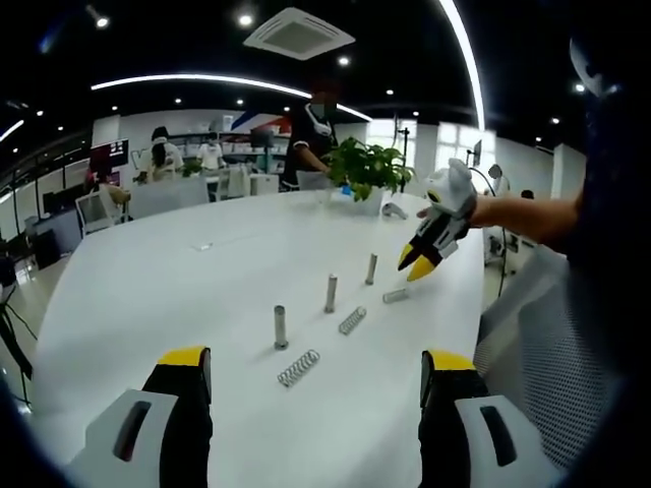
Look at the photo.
Depth reading at the spot at <470, 205>? (in m) No need to be exact.
=> 0.3 meters
Depth reading at the spot at <358, 101>? (in m) No need to be exact.
=> 4.0 meters
Depth reading at the spot at <304, 174>? (in m) No need to be exact.
=> 1.5 meters
Depth reading at the spot at <258, 229>? (in m) No need to be exact.
=> 0.6 meters
Depth reading at the spot at <353, 123>? (in m) No need to be exact.
=> 5.0 meters
Depth reading at the spot at <401, 260>? (in m) No need to be exact.
=> 0.4 meters
How far away from the viewer does the spot at <494, 232> sit? (in m) No need to be exact.
=> 2.4 meters
